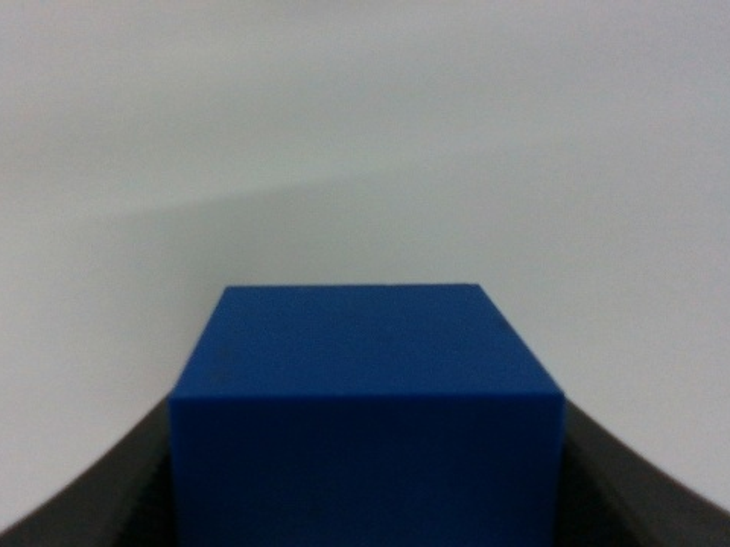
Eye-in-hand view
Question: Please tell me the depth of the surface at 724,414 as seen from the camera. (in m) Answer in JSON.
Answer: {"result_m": 0.289}

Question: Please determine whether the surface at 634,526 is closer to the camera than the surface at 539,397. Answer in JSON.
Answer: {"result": true}

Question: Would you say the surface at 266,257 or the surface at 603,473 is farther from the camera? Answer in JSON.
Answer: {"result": "surface at 266,257"}

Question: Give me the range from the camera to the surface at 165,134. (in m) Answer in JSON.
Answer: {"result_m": 0.283}

